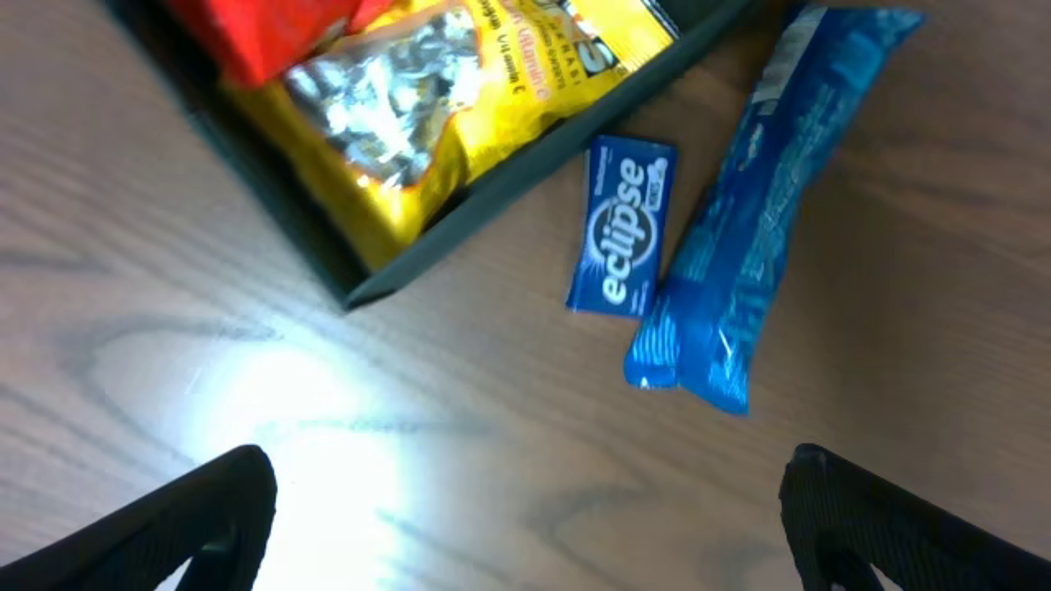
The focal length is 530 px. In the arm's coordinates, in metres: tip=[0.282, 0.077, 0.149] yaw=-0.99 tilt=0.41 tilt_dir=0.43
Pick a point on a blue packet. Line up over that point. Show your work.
Blue packet: pixel (629, 164)
Where the gripper would land: (500, 356)
Offset right in the picture ≈ 0.055 m
Offset up in the picture ≈ 0.087 m
Picture right, in the arm's axes = (cos(yaw), sin(yaw)) = (cos(-0.99), sin(-0.99)) = (0.549, -0.836)
Picture up, in the arm's axes = (-sin(yaw), cos(yaw)) = (0.836, 0.549)
Move = offset right × picture right + offset up × picture up = 0.055 × (0.549, -0.836) + 0.087 × (0.836, 0.549) = (0.103, 0.002) m
Target = tip + move = (0.282, 0.077) + (0.103, 0.002) = (0.385, 0.079) m
Length of the move = √(0.103² + 0.002²) = 0.103 m
Lined up already (within 0.02 m)? 0.103 ≥ 0.02, so no
